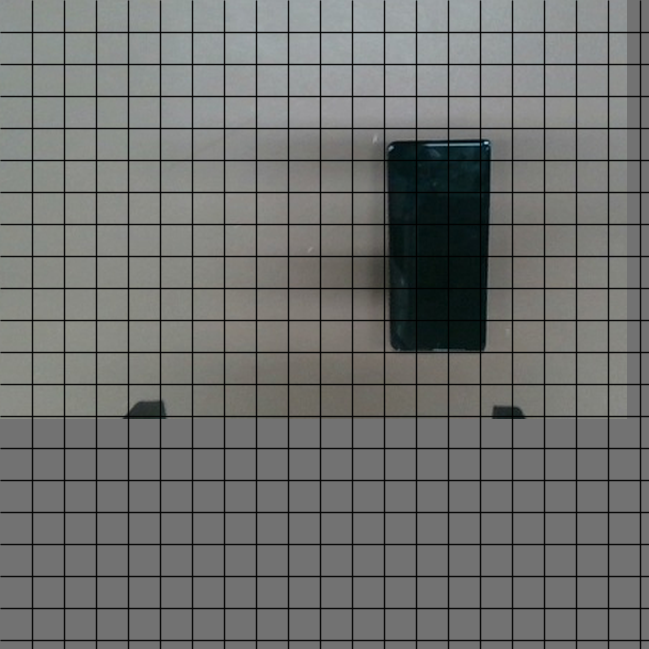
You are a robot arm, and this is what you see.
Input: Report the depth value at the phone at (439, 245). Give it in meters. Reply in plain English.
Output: The phone at (439, 245) is at a depth of 0.385 metres.
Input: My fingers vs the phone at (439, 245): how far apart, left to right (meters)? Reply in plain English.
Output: For the fingers to line up with the phone at (439, 245), the hand should shift 0.061 metres to the right.
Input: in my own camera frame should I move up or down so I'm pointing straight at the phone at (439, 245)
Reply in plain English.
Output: In the camera picture, the jaws need to travel toward the phone at (439, 245) by going up.
